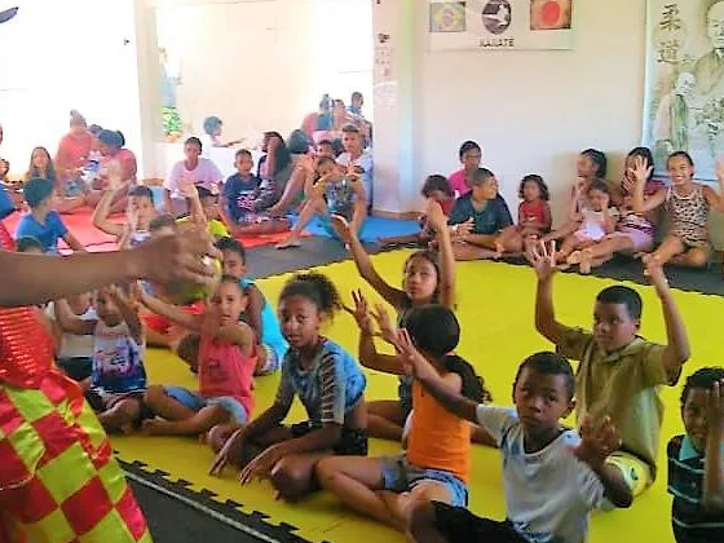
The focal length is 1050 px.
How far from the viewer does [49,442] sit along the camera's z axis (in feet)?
6.82

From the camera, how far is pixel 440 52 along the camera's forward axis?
10576mm

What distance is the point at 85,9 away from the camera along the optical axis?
51.5ft

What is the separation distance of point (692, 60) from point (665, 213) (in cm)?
129

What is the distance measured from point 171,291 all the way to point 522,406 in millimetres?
1077

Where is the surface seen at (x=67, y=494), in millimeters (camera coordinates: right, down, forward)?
(-573, 436, 2092)

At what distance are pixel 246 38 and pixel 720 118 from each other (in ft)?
21.9

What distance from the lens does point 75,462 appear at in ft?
6.90

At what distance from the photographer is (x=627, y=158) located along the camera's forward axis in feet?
29.0

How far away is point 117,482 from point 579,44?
7.95m

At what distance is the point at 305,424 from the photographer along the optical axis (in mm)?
4278

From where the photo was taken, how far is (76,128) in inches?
521

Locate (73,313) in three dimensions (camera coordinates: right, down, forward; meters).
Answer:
(-1.44, 0.21, 5.36)

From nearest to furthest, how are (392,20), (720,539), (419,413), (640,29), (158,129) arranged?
(720,539)
(419,413)
(640,29)
(392,20)
(158,129)

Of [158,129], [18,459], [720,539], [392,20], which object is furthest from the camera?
[158,129]

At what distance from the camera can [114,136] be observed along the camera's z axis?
1256 centimetres

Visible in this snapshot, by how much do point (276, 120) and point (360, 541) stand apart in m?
10.3

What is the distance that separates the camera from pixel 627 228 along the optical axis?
8.66 meters

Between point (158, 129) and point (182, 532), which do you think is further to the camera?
point (158, 129)

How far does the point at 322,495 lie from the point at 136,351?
138cm

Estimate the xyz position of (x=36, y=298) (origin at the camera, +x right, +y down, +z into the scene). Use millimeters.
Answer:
(-593, 49, 1967)

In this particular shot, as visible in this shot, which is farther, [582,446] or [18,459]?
[582,446]

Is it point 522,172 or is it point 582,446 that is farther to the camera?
point 522,172
